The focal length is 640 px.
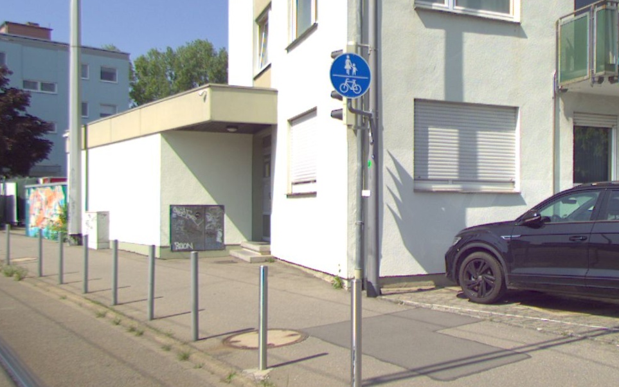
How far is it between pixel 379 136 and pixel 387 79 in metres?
0.86

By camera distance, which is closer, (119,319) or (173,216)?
(119,319)

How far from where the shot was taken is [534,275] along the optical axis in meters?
7.59

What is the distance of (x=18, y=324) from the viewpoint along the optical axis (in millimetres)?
8331

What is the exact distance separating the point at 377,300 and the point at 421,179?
7.68ft

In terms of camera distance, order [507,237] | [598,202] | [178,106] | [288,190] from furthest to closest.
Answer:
[178,106]
[288,190]
[507,237]
[598,202]

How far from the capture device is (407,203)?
9.76 meters

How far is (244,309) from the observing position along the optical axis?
8.42 m

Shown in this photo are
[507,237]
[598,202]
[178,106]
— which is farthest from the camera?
[178,106]

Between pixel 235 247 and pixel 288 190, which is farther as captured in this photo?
pixel 235 247

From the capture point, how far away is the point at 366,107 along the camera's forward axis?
931 cm

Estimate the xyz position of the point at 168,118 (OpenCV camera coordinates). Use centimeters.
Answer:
(-312, -161, 1481)

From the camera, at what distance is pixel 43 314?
9115 millimetres

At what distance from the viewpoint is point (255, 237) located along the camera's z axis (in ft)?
52.3

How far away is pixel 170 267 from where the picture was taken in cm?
1344

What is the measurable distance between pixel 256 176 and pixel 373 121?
24.1 feet

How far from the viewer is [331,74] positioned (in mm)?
8496

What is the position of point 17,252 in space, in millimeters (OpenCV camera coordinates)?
(-8040, 1581, 18868)

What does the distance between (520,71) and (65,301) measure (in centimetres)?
810

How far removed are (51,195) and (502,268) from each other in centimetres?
1906

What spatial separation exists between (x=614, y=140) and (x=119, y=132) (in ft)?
40.3

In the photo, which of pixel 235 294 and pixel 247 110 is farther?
pixel 247 110

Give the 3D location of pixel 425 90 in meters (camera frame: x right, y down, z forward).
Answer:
(1.84, -1.57, 9.93)
